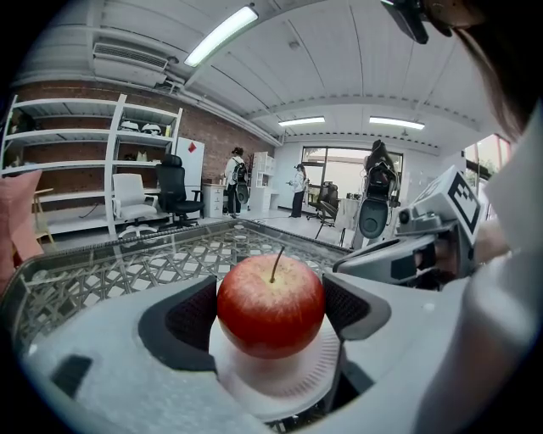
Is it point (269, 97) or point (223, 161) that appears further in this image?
point (223, 161)

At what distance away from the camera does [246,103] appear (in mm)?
2690

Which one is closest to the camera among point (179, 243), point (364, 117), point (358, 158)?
point (179, 243)

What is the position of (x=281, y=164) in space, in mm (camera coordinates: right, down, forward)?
(387, -2104, 5112)

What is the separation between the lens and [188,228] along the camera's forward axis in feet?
1.02

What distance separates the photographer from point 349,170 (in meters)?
4.03

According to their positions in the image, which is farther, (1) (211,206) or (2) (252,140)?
(2) (252,140)

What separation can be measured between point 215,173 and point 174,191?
5.481 ft

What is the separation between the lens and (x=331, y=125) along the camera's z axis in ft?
10.68

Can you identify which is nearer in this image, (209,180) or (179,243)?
(179,243)

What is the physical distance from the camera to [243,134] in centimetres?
358.1

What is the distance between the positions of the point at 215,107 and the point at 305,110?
219.6 cm

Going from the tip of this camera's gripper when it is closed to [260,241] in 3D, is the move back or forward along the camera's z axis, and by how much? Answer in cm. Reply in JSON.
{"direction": "forward", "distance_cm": 21.9}

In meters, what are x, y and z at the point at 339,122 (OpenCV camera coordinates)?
(1.935, -2.633, 2.943)

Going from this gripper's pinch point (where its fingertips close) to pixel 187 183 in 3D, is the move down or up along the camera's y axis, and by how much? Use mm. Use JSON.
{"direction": "up", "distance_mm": 625}

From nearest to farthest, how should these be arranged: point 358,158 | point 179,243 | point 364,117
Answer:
1. point 179,243
2. point 364,117
3. point 358,158

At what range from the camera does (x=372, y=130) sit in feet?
9.18

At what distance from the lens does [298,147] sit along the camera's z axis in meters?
4.68

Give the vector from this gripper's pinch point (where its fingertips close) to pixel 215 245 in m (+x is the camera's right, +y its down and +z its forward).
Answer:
(-0.133, 0.016, 0.159)

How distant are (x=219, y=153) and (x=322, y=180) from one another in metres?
3.64

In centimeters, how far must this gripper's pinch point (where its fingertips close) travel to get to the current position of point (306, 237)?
27.0

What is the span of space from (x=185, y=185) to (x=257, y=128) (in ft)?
9.07

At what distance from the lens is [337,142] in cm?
399.3

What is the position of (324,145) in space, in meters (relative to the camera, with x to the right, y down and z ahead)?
(1.981, -2.614, 4.297)

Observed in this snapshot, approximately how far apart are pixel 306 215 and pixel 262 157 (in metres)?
2.48

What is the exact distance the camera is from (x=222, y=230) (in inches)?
13.71

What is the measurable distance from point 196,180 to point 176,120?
3.829 feet
